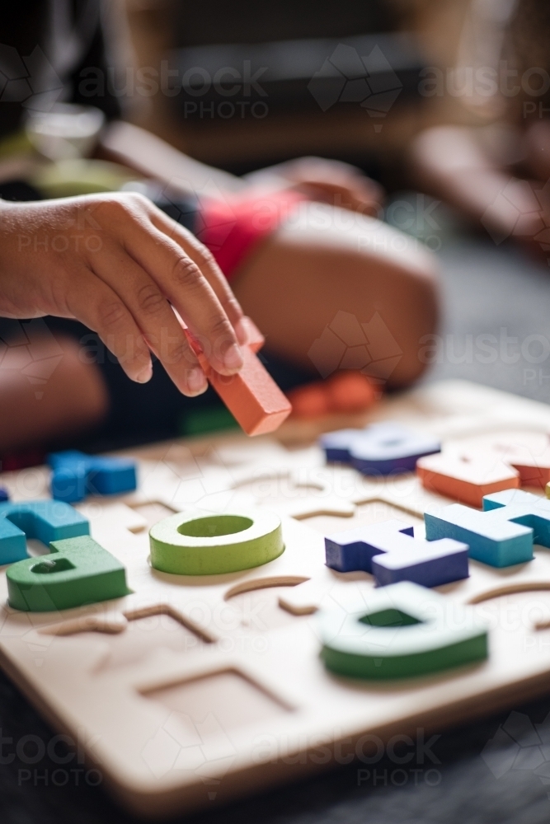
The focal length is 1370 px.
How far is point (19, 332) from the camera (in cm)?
68.3
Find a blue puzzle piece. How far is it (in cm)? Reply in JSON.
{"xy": [397, 554], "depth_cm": 46.7}
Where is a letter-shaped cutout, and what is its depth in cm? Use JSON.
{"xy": [400, 635], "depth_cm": 41.9}
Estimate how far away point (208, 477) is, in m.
0.595
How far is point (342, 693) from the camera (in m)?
0.410
